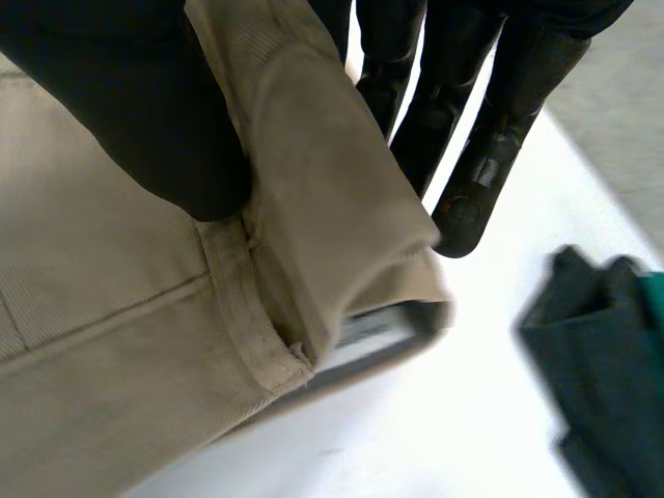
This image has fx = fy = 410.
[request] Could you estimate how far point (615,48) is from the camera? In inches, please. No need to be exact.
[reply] About 20 in
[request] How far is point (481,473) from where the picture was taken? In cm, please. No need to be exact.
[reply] About 20 cm
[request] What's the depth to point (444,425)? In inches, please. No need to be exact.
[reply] About 8 in
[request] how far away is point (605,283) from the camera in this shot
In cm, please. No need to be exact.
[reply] About 32 cm
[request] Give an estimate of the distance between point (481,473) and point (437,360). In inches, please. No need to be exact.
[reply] About 2 in
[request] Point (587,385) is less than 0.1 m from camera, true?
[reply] No
